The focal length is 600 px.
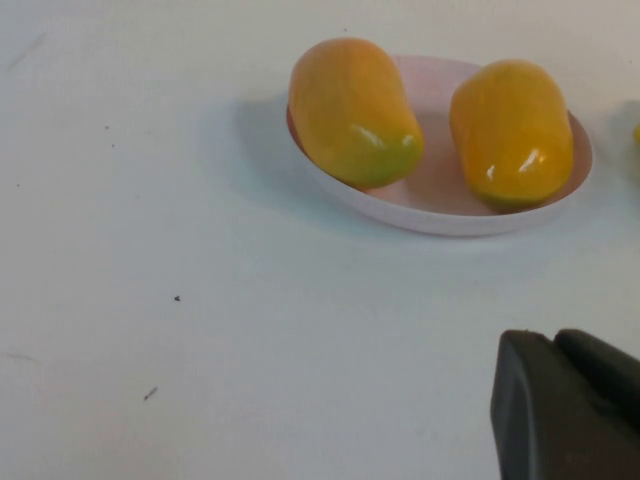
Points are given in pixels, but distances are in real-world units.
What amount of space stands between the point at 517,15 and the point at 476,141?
0.320 m

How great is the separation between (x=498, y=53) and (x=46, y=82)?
0.352 meters

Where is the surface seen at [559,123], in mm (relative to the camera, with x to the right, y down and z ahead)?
(128, -69, 323)

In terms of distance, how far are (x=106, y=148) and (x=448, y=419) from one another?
25.1 centimetres

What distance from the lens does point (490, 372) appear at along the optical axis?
0.264m

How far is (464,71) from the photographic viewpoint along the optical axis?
438 mm

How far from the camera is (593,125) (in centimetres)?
43.3

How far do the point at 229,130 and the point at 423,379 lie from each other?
0.698 ft

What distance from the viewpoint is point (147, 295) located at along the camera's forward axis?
28.1 cm

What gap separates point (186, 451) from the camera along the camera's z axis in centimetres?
22.6

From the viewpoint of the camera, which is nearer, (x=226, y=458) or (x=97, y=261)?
(x=226, y=458)

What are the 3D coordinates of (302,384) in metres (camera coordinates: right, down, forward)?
(-0.006, 0.054, 0.252)

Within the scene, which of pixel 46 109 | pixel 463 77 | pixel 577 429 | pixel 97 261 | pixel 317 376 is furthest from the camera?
pixel 463 77

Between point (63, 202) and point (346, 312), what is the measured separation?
164mm

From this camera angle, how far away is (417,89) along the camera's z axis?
438 mm

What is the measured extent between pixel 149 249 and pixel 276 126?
13.8 centimetres

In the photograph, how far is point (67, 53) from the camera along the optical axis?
44.9 cm

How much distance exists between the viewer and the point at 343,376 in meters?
0.256

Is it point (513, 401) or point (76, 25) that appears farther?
point (76, 25)

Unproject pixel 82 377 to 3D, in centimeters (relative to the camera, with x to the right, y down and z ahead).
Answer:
(-9.4, 5.0, 24.6)

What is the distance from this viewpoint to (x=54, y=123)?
380mm

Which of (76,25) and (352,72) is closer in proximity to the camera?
(352,72)

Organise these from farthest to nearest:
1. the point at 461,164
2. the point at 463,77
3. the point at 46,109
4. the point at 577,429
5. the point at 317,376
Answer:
the point at 463,77 → the point at 46,109 → the point at 461,164 → the point at 317,376 → the point at 577,429
